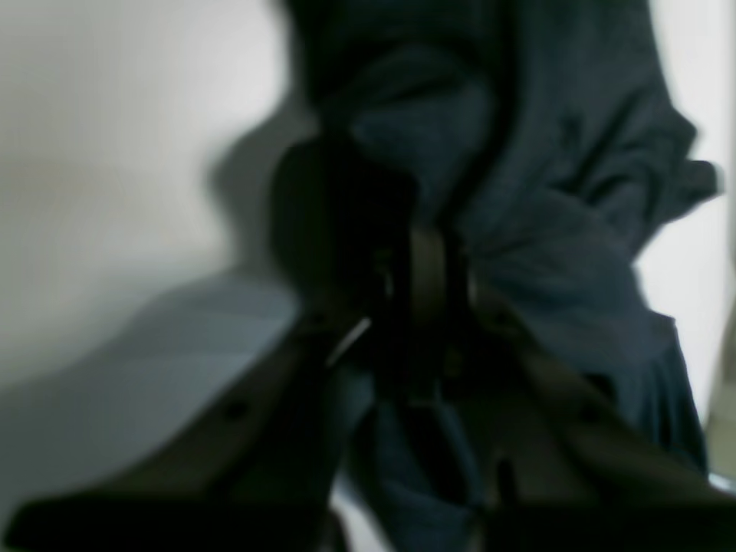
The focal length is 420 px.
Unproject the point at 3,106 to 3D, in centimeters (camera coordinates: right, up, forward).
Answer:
(-7.1, 3.3, 8.8)

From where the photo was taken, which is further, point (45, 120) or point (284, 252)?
point (284, 252)

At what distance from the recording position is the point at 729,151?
45.7cm

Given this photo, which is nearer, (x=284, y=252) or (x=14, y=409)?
(x=14, y=409)

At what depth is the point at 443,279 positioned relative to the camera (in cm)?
10.2

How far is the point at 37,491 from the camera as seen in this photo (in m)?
0.098

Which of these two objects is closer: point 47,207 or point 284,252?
point 47,207

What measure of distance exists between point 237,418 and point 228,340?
60mm

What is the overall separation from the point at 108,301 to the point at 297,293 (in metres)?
0.046

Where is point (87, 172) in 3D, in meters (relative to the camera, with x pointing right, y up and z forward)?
(-0.061, 0.023, 0.097)

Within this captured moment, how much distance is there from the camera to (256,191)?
121mm

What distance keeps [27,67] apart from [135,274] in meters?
0.046

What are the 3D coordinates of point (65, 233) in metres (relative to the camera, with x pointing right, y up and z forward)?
(-0.064, 0.009, 0.096)

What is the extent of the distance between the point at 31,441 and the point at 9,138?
6.3 cm

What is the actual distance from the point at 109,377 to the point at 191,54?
0.263 feet

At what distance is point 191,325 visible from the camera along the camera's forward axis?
114mm

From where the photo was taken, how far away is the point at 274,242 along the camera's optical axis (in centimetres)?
12.0

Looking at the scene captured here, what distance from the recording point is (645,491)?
4.8 cm

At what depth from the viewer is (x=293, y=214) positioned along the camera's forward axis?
12.3 cm

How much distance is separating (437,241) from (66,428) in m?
0.095

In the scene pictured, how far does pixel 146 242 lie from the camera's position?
0.347ft
